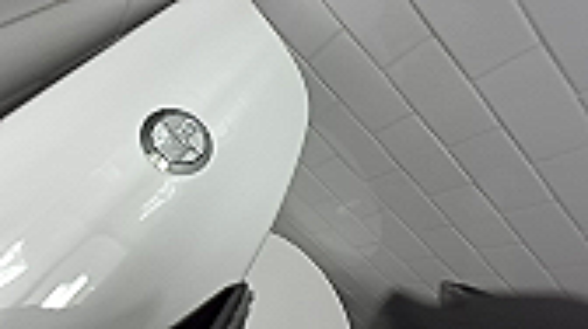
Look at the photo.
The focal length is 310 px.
Query: Turn the picture a quarter turn counterclockwise: would the round flush button at (176, 141) be below or above the lid?
Result: Below.
Query: If I'm facing the camera, should I look to my left or right of the round flush button at (176, 141) to find the lid?
Result: Left.
Query: Turn the image upside down: which of the round flush button at (176, 141) or the lid would now appear lower?
Result: The round flush button.
